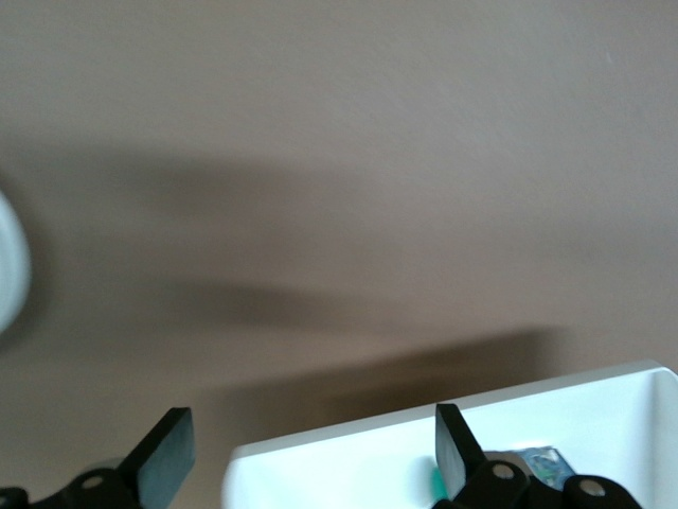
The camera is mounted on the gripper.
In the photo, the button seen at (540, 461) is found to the right of the gripper.
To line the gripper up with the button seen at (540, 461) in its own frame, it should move 13.3 centimeters to the right and 7.0 centimeters down.
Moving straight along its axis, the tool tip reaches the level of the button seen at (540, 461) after 8.1 centimeters.
